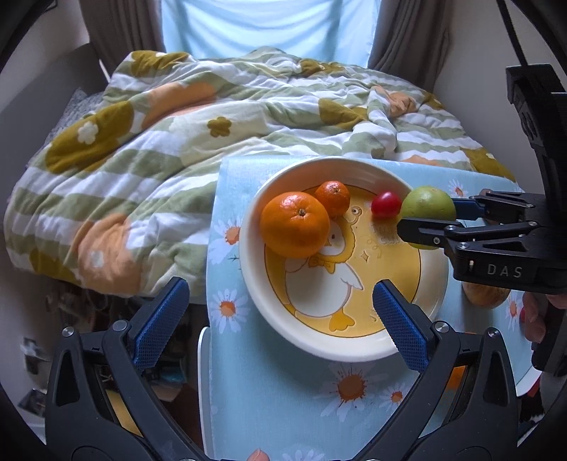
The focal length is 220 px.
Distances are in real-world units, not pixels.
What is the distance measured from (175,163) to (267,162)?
34.9 cm

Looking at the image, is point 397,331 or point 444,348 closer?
point 444,348

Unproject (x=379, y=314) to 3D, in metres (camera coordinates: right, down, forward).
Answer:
(0.051, 0.051, 0.098)

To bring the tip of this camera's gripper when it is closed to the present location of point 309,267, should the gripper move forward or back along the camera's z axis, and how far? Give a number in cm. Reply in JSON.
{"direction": "forward", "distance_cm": 6.3}

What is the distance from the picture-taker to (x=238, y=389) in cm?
13.6

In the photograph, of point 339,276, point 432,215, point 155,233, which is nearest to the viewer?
point 432,215

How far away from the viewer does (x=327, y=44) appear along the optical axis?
1.048 metres

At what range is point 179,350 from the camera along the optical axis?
563 millimetres

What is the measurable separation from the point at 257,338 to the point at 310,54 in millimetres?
1488

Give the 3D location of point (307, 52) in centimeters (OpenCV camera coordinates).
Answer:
(16.2, -104.2, 109.3)

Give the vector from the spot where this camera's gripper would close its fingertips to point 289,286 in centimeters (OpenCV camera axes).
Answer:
(0.7, 2.6, 5.3)

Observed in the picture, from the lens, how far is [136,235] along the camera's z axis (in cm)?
40.1

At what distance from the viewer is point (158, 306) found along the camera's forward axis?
0.258 feet

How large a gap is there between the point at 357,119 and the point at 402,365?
2.082 ft

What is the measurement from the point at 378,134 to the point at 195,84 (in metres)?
0.571

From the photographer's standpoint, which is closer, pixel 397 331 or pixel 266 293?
pixel 397 331

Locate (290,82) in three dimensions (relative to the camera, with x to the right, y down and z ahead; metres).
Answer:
(0.035, -0.572, 0.807)

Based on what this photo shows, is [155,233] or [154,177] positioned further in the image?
[154,177]

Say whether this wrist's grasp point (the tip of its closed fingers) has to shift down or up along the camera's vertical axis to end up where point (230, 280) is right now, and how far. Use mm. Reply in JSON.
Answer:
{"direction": "down", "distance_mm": 23}

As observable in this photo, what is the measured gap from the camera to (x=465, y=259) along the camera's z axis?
8.1 centimetres

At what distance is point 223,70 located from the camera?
1.992 ft

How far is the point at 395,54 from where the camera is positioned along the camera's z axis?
928 mm

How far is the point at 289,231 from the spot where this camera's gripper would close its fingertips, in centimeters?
4.3

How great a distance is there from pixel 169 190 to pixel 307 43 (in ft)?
4.081

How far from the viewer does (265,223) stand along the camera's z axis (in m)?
0.174

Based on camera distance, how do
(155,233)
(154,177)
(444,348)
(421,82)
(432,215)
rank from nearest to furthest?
(444,348) → (432,215) → (155,233) → (154,177) → (421,82)

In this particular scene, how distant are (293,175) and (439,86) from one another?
57.02 inches
